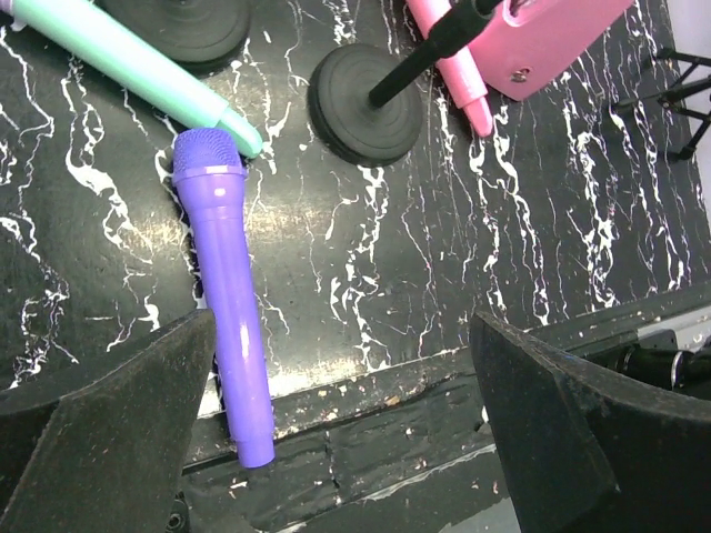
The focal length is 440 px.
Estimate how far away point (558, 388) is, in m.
0.089
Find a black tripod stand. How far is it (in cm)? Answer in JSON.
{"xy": [670, 99], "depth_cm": 57.7}
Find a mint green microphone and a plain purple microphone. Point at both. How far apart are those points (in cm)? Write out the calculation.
Mint green microphone: pixel (72, 22), depth ~ 26.6 cm
Plain purple microphone: pixel (208, 177), depth ~ 28.2 cm
Gap in the image plane ~ 12.2 cm
Depth gap = 28.2 - 26.6 = 1.6 cm
Straight-line distance = sqrt(gap in the image plane**2 + depth gap**2) = sqrt(12.2**2 + 1.6**2) = 12.3 cm
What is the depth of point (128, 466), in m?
0.091
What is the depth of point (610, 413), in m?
0.072
